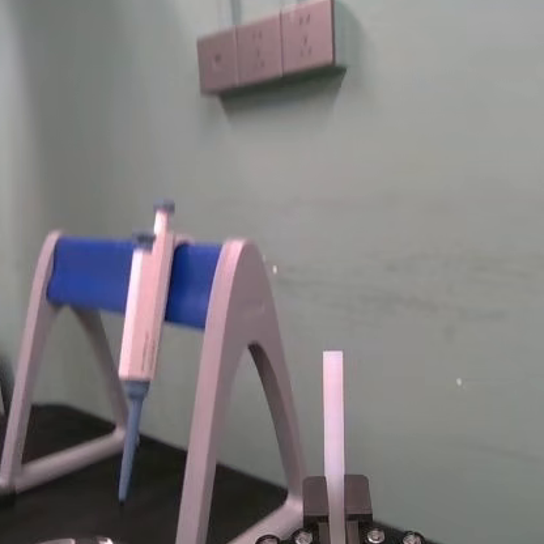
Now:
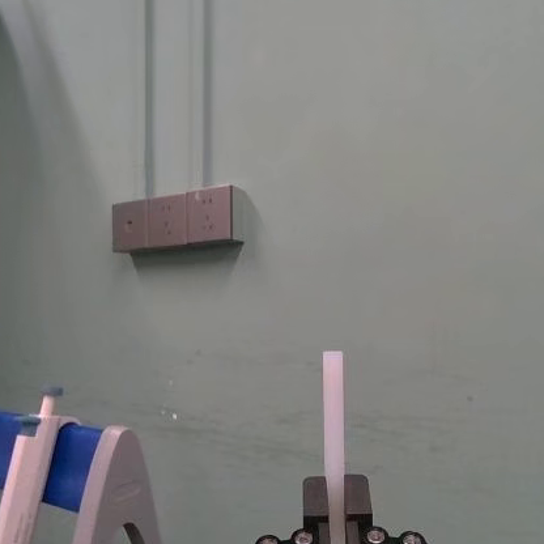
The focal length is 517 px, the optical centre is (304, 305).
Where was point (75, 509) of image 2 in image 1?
[200, 325]
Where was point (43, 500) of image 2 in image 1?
[166, 319]
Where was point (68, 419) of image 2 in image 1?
[183, 237]
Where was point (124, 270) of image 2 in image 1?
[214, 115]
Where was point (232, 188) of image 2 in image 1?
[333, 1]
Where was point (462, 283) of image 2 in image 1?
out of view
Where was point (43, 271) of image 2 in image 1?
[130, 126]
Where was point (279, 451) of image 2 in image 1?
[388, 300]
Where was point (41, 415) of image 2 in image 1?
[155, 230]
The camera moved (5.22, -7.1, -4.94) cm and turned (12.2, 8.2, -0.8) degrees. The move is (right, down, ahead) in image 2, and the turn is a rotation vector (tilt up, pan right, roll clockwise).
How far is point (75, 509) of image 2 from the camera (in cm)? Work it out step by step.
Same point in image 1: (200, 325)
Lens distortion: small
Corrected for the turn = (200, 325) rotated by (-12.2, -8.2, 0.8) degrees = (114, 439)
Shift in y = 439 - 509 = -70 px
Pixels from centre = 439 - 305 = 134 px
Depth = (focal length · move down - pixels from centre · move ahead) / shift = (517 · (-7.1) - 134 · (-4.94)) / (-70) = (-3670.7 - (-661.96)) / (-70) = -3008.74 / (-70) = 43.0 cm
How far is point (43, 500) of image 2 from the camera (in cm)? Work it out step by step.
Same point in image 1: (166, 319)
Lens distortion: small
Corrected for the turn = (166, 319) rotated by (-12.2, -8.2, 0.8) degrees = (76, 433)
Shift in y = 433 - 500 = -67 px
Pixels from centre = 433 - 305 = 128 px
Depth = (focal length · move down - pixels from centre · move ahead) / shift = (517 · (-7.1) - 128 · (-4.94)) / (-67) = (-3670.7 - (-632.32)) / (-67) = -3038.38 / (-67) = 45.3 cm
